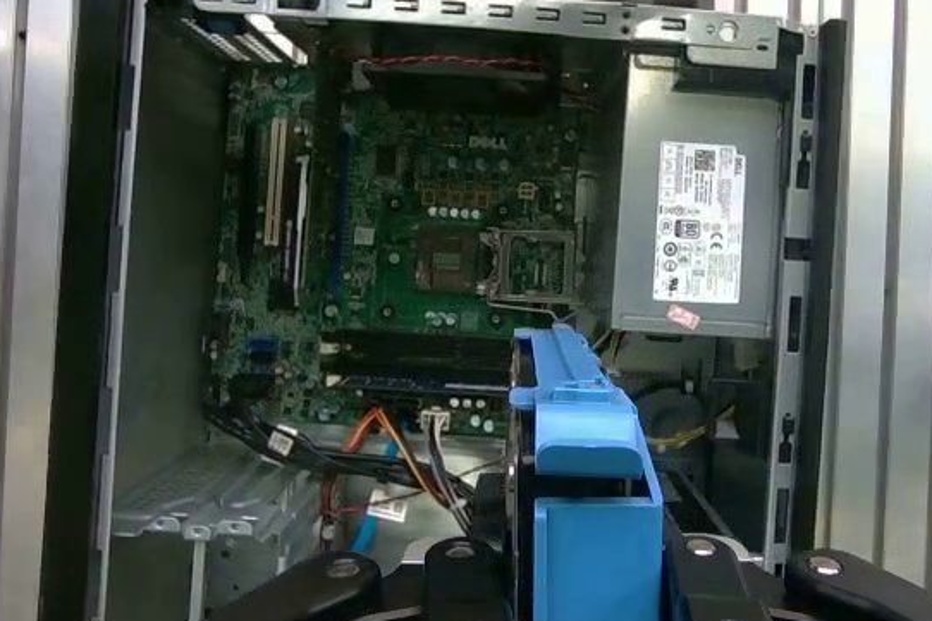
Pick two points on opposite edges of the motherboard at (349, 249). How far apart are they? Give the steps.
Real span ≈ 24.6 cm
Opposite edges: (220, 239), (578, 268)
Span in the image = √((578 - 220)² + (268 - 239)²) = 359 px
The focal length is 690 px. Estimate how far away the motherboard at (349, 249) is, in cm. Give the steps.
Depth = focal length · real span / span in the image = 690 · 24.6 / 359 = 47.3 cm
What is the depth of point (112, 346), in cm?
31.6
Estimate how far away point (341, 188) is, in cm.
46.6
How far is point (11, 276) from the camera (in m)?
0.484
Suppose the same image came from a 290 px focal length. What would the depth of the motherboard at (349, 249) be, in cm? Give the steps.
Depth = focal length · real span / span in the image = 290 · 24.6 / 359 = 19.9 cm
